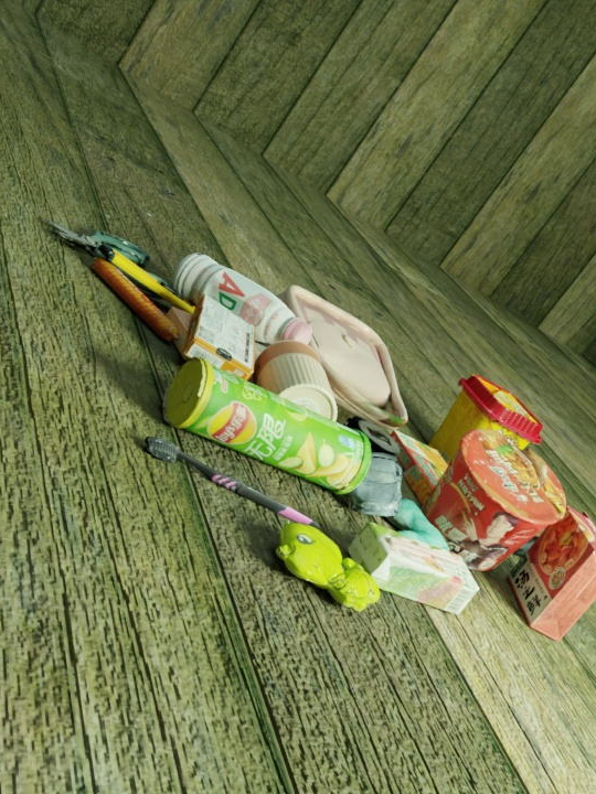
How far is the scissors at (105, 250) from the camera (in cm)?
126.5
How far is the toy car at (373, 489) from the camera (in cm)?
109.3
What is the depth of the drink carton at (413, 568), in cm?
96.8
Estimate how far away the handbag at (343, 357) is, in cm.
131.0
